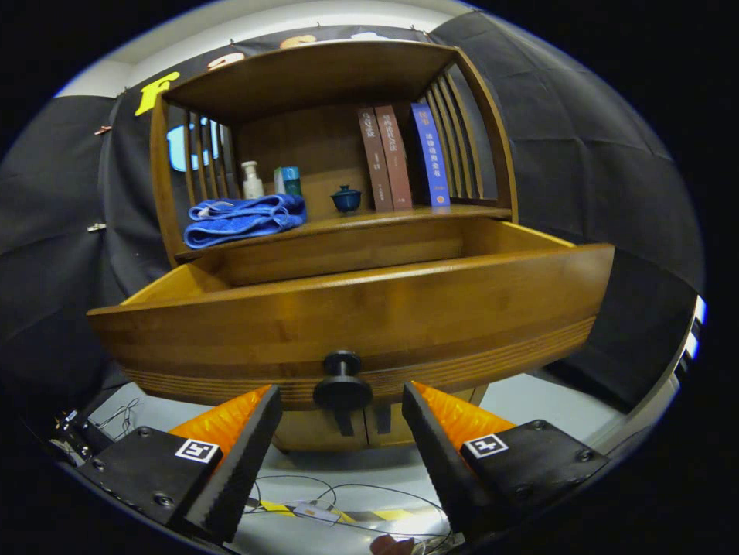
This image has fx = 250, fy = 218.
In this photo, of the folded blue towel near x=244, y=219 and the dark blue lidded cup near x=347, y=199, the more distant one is the dark blue lidded cup.
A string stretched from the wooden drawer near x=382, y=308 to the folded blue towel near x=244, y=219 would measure 28.6 centimetres.
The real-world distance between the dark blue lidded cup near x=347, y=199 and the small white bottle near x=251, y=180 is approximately 22.7 centimetres.
